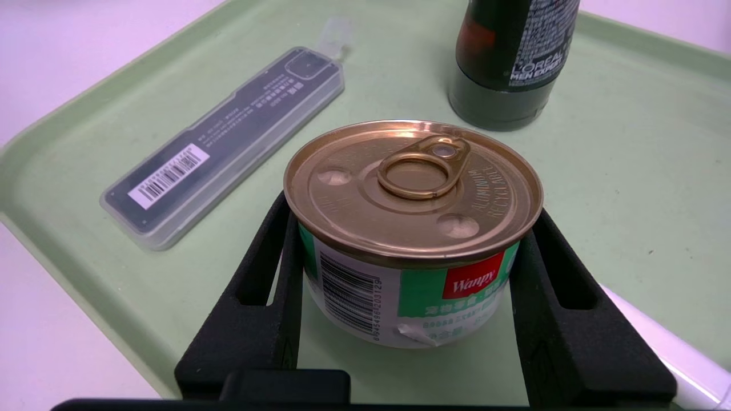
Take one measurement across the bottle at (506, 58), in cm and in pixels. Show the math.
Real size ~ 4.5 cm
Opposite edges: (456, 47), (560, 70)
Size in pixels = sqrt((560 - 456)**2 + (70 - 47)**2) = 107 px
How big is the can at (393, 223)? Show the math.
Real size ~ 6.6 cm
Opposite edges: (285, 174), (508, 275)
Size in pixels = sqrt((508 - 285)**2 + (275 - 174)**2) = 245 px
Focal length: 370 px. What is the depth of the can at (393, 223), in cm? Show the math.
Depth = focal length * real size / size in pixels = 370 * 6.6 / 245 = 10.0 cm
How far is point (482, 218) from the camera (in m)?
0.092
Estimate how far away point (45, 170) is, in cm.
18.1
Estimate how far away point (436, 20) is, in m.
0.230
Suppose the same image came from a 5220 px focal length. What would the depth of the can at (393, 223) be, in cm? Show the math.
Depth = focal length * real size / size in pixels = 5220 * 6.6 / 245 = 140.6 cm
